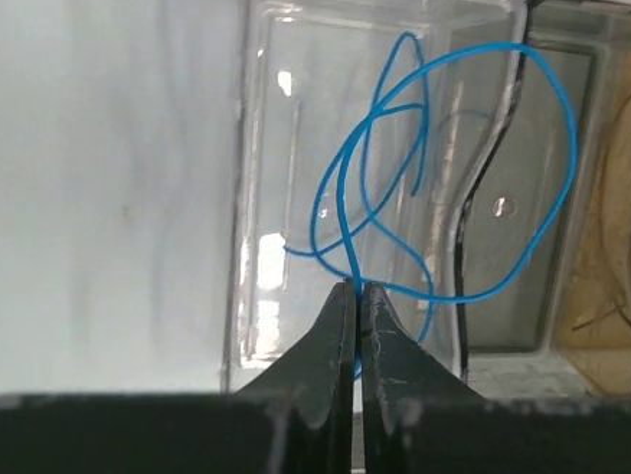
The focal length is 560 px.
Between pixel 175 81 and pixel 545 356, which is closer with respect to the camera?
pixel 175 81

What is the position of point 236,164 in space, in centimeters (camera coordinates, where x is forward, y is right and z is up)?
(22.1, -3.0, 2.8)

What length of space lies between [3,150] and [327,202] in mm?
118

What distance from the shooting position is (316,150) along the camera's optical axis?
22.4cm

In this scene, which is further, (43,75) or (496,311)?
(496,311)

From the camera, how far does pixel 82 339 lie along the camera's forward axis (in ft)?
0.758

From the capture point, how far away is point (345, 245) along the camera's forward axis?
0.760 feet

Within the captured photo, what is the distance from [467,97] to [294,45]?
71mm

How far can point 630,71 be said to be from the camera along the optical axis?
0.234 meters

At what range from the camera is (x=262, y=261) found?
23.4 cm

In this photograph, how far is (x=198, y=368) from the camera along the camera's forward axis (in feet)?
0.797

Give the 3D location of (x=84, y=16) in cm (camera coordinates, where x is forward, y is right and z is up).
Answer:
(19.8, -7.9, 7.6)

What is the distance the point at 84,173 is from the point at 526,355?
0.699 ft

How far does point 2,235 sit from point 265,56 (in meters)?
0.117

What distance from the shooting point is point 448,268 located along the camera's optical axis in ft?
0.652

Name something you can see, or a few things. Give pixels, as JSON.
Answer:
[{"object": "blue cable", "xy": [574, 146]}, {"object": "clear tray", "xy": [260, 167]}]

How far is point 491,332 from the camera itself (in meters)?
0.261

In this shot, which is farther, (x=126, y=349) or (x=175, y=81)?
(x=126, y=349)
